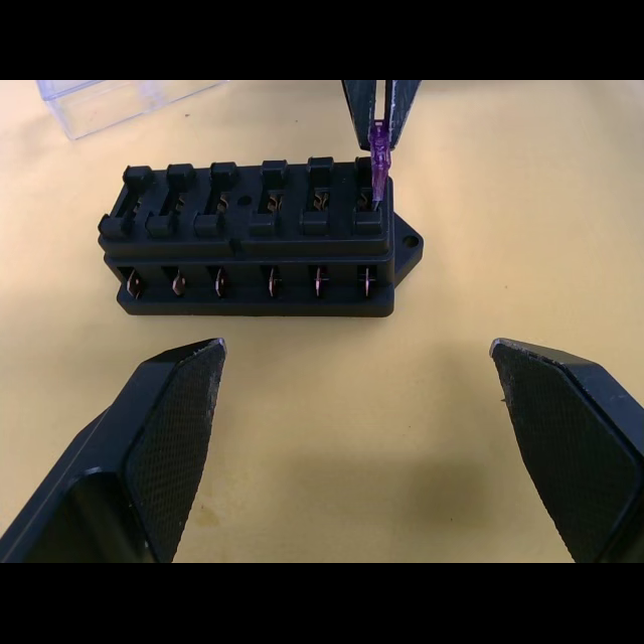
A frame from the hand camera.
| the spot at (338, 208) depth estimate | 12 centimetres |
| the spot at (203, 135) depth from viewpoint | 19 centimetres |
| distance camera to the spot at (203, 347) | 9 centimetres |
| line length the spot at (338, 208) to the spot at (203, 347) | 6 centimetres |
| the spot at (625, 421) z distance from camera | 6 centimetres |
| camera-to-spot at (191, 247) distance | 12 centimetres |
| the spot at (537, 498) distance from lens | 9 centimetres |
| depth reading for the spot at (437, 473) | 10 centimetres |
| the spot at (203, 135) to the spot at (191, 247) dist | 10 centimetres |
